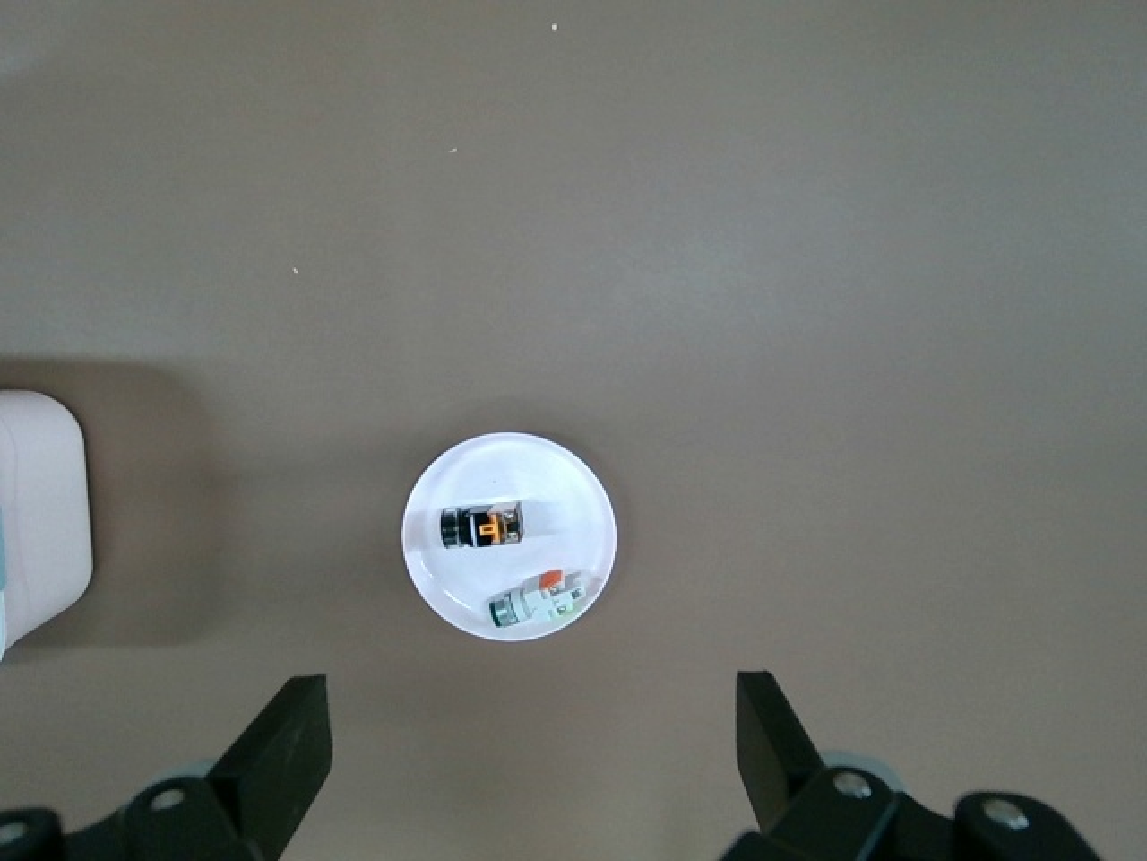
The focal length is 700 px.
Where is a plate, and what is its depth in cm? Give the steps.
Pixel: (495, 467)
Opposite edges: (402, 537), (615, 537)
Size in the image = 615 - 402 = 213 px
Physical size ≈ 18.5 cm
Distance = focal length × physical size / size in the image = 700 × 18.5 / 213 = 60.8 cm
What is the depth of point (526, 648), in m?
0.628
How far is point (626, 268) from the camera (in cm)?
58.8
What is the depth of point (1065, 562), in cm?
61.7
